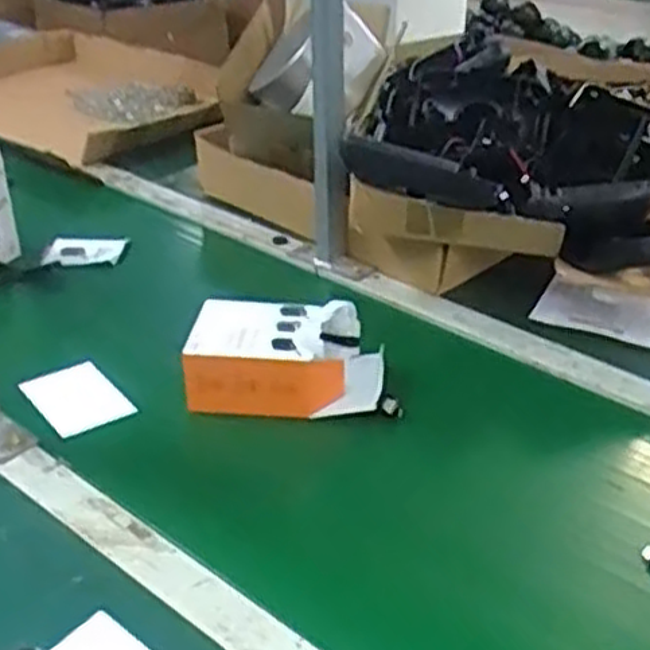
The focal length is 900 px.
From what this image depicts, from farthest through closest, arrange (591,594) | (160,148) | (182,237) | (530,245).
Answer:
(160,148), (182,237), (530,245), (591,594)

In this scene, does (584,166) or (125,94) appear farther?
(125,94)

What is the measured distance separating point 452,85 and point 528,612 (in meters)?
0.572

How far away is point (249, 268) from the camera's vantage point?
1.075 metres

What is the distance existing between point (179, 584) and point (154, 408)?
0.652 ft

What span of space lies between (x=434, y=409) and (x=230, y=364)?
18.9cm

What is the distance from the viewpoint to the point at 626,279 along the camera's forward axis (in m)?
0.879

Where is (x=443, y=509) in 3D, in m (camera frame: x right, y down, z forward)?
(0.108, 0.168, 0.808)

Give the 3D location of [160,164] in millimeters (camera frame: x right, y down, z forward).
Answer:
(-234, -229, 1305)

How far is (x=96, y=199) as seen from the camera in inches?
46.71

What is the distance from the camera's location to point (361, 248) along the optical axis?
0.998 m

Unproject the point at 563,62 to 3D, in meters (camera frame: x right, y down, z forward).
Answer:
(0.311, -0.342, 1.167)

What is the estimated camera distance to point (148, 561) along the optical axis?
63.2cm

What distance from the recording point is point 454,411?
2.659ft

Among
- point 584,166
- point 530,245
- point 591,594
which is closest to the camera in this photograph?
point 591,594

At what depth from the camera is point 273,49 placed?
1.163m

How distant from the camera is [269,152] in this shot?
1092 mm

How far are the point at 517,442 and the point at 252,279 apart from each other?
1.304 ft

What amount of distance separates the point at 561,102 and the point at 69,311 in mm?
595

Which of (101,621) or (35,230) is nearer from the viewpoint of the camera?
(101,621)

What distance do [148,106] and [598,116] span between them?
0.726 meters

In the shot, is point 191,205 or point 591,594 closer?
point 591,594

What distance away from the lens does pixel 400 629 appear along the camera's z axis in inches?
31.66
